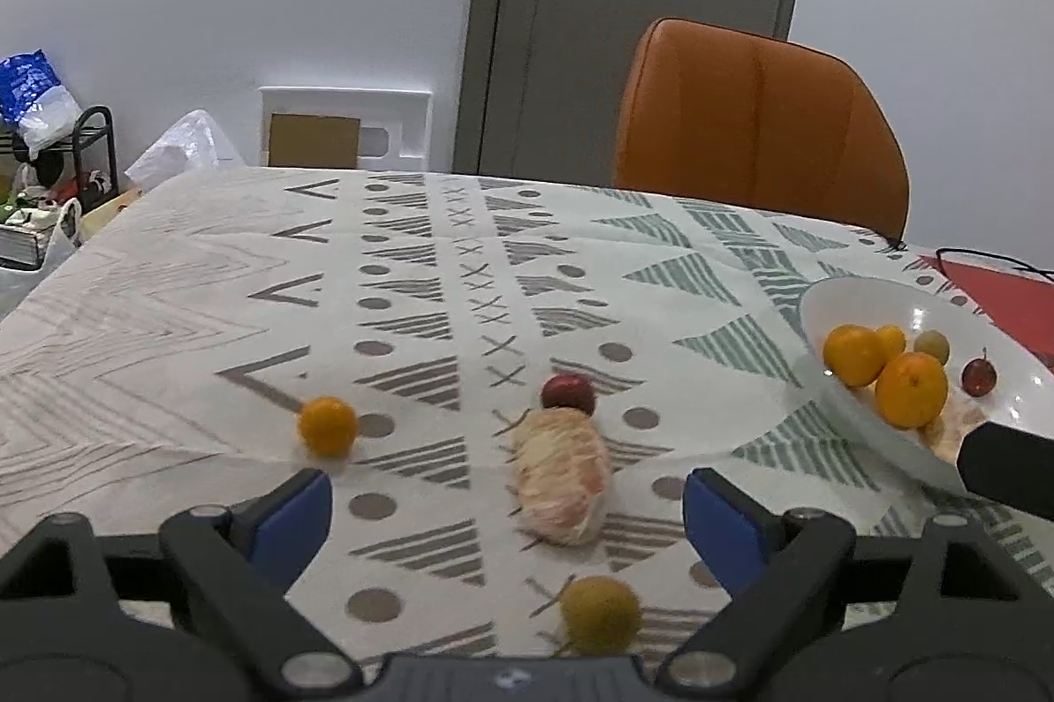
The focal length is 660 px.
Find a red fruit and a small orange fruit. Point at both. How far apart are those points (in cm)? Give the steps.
Red fruit: pixel (568, 393), depth ≈ 28.8 cm
Small orange fruit: pixel (328, 426), depth ≈ 25.3 cm
Difference in the image plane ≈ 9.9 cm
Depth difference = 28.8 - 25.3 = 3.5 cm
Total distance = sqrt(difference in the image plane^2 + depth difference^2) = sqrt(9.9^2 + 3.5^2) = 10.5 cm
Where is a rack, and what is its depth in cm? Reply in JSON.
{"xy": [14, 175], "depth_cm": 146.9}
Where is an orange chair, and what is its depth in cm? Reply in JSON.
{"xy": [761, 131], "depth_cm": 83.6}
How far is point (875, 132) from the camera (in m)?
0.807
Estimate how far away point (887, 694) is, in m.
0.050
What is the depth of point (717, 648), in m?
0.063
